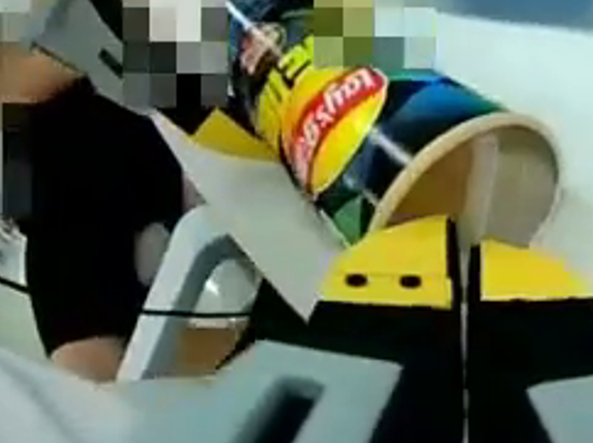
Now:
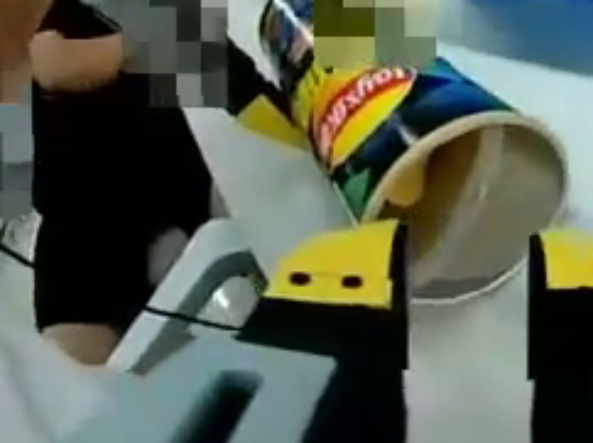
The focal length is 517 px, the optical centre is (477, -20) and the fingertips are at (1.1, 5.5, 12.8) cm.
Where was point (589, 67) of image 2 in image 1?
[540, 15]
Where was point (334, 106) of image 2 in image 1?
[304, 125]
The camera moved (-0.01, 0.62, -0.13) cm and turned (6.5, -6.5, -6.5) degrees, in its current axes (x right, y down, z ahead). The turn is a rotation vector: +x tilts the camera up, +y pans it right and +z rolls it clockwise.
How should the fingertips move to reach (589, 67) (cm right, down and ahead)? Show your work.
Same point in image 1: (540, 15)
Lens distortion: too large to triangulate
Estimated depth ≈ 20.6 cm
Right of the camera = (x − centre x) × depth ÷ focal length = (589 − 477) × 20.6 ÷ 517 = 4.5 cm
Down from the camera = (y − centre y) × depth ÷ focal length = (67 − (-20)) × 20.6 ÷ 517 = 3.5 cm
From the fingertips = (right, down, depth) − fingertips = (4.5, 3.5, 20.6) − (1.1, 5.5, 12.8) = (3.4, -2.0, 7.8) cm
Between the fingers? no
